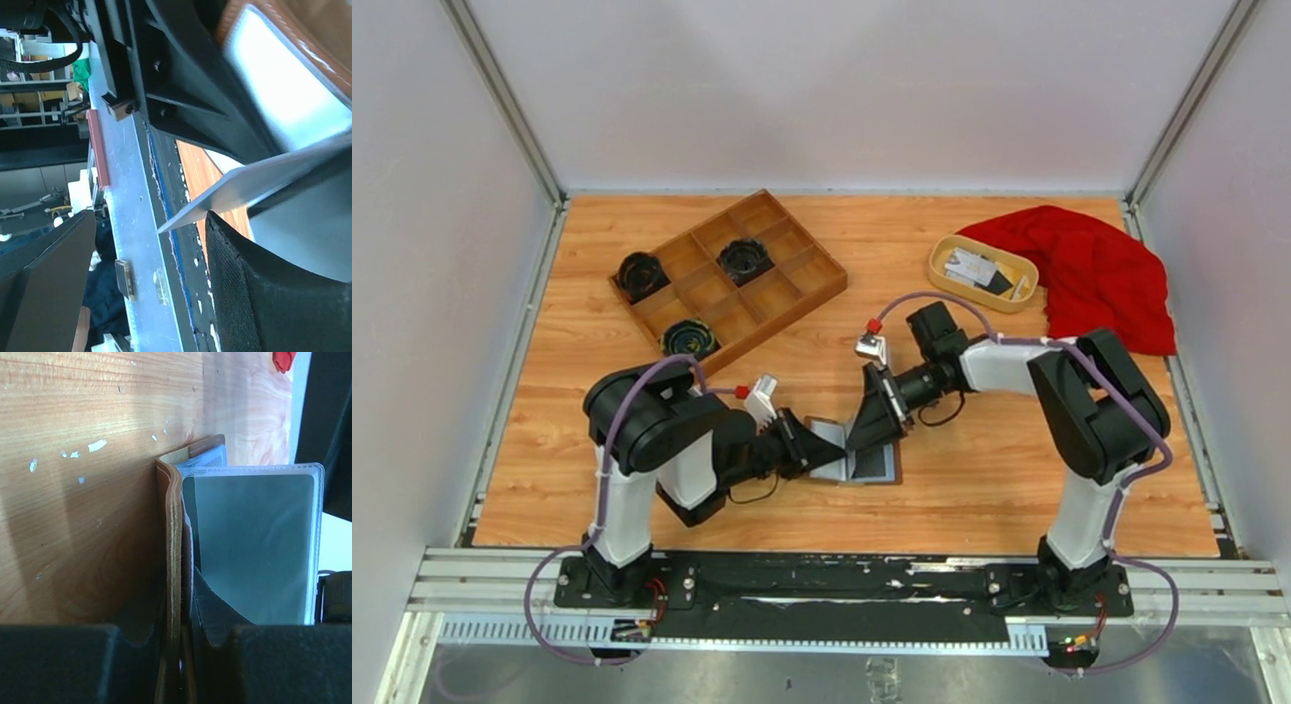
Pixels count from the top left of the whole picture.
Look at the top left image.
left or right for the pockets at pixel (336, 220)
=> right
